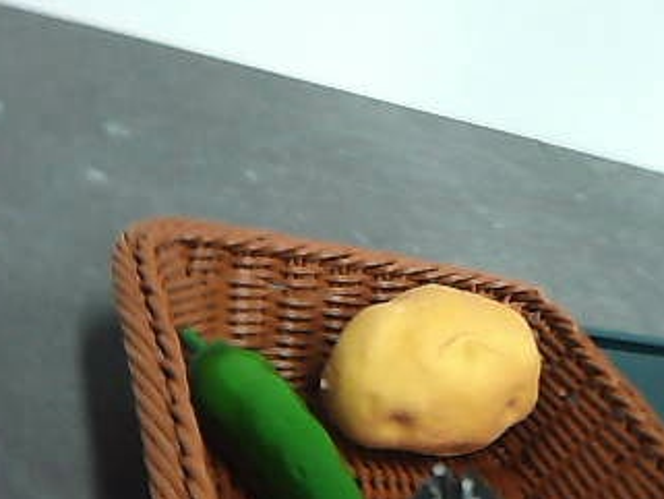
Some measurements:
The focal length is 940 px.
If the robot picked up the rounded yellow-brown potato, it would carry it to the pepper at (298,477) by moving it to the left in the frame.
Carrying the brown wicker basket at (600,479) to the pepper means a horizontal move to the left in the frame.
Considering only the image's vertical axis, the way the pepper lies from the rounded yellow-brown potato is down.
In image terms, the vertical direction the brown wicker basket at (600,479) must move to reach the rounded yellow-brown potato is up.
